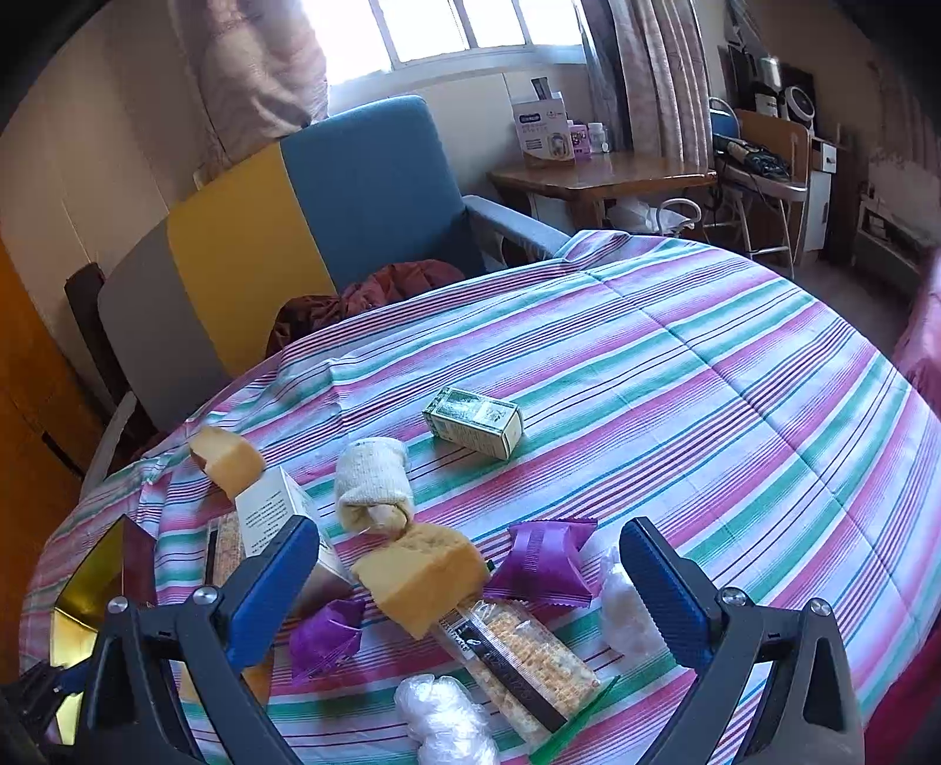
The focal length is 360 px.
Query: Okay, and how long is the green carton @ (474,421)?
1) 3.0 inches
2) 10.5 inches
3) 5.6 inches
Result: 1)
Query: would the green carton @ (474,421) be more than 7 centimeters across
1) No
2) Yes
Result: 1)
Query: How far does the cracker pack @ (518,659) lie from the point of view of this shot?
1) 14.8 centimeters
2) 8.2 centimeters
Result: 1)
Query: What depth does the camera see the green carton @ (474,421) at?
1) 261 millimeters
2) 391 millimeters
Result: 1)
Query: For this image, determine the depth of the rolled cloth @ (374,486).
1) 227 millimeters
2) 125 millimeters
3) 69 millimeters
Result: 1)
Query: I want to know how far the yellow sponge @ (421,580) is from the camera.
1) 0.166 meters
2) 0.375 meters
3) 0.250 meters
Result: 1)
